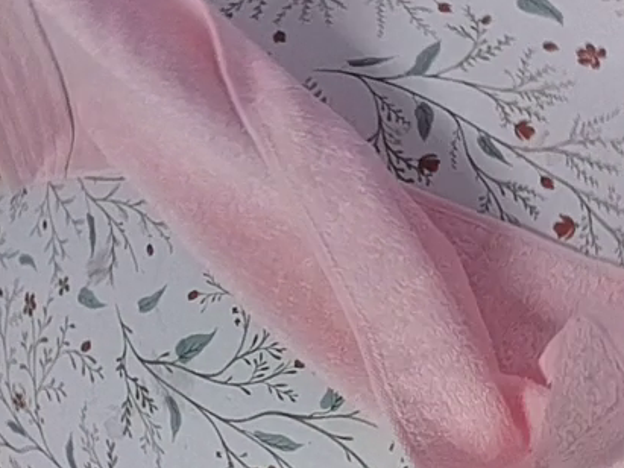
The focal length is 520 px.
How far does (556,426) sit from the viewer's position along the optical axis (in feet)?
0.586

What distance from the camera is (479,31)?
272 mm

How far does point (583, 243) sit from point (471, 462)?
0.374 ft

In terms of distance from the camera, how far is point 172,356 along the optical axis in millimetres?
300

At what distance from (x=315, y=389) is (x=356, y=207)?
9.6 cm

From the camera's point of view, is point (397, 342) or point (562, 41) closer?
point (397, 342)

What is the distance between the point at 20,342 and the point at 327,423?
27.2cm

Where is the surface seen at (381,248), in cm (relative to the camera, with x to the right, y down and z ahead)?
(3.1, 0.6, 22.8)

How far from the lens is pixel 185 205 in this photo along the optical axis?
0.277 meters

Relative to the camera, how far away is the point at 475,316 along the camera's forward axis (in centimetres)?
21.4

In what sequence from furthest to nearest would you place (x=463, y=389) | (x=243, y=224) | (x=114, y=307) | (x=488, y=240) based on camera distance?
(x=114, y=307)
(x=243, y=224)
(x=488, y=240)
(x=463, y=389)

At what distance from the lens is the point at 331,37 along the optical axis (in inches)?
12.34

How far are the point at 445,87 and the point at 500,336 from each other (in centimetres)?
13.8

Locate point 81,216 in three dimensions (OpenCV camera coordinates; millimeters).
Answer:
(-176, -14, 369)

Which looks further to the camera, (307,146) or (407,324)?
(307,146)

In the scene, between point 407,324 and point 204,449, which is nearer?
point 407,324

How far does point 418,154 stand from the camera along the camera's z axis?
26.7cm

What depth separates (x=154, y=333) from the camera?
310 millimetres

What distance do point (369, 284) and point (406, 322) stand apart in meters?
0.023

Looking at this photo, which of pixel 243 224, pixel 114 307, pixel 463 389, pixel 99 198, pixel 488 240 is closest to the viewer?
pixel 463 389

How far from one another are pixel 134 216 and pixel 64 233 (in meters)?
0.078

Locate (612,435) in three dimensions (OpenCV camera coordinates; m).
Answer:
(0.118, 0.080, 0.170)

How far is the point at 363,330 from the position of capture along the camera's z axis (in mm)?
220
